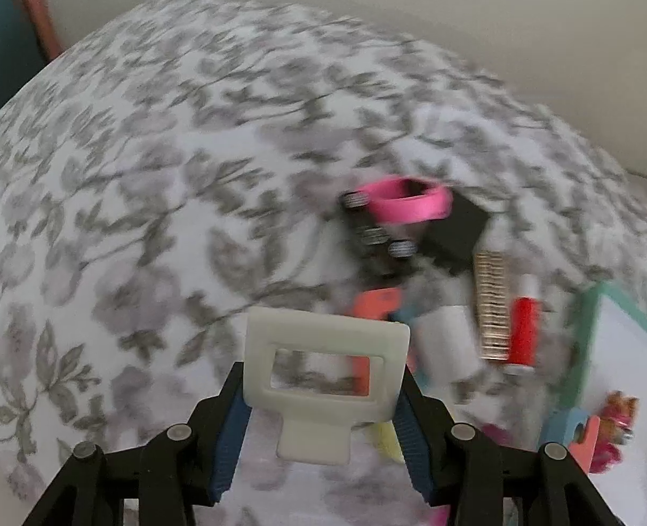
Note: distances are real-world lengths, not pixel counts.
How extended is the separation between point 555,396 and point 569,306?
79 mm

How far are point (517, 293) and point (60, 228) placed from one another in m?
0.389

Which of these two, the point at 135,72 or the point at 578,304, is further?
the point at 135,72

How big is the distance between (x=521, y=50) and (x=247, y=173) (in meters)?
0.415

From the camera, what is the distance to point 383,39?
0.367 m

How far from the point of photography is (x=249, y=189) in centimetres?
24.3

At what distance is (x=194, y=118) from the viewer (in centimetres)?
28.1

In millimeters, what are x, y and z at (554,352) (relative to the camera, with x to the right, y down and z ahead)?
(183, 67, 204)

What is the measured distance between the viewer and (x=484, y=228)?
0.697 ft

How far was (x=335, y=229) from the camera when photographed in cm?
23.4

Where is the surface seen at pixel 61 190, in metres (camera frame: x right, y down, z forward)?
(-0.256, -0.077, 0.241)

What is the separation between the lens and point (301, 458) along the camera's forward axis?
0.299ft

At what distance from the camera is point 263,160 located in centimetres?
25.3

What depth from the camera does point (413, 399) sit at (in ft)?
0.297

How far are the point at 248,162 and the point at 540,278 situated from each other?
25.8 cm

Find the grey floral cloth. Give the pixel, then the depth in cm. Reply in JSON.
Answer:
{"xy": [116, 198], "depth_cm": 23.7}

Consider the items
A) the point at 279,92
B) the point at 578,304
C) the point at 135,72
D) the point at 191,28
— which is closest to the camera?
the point at 578,304
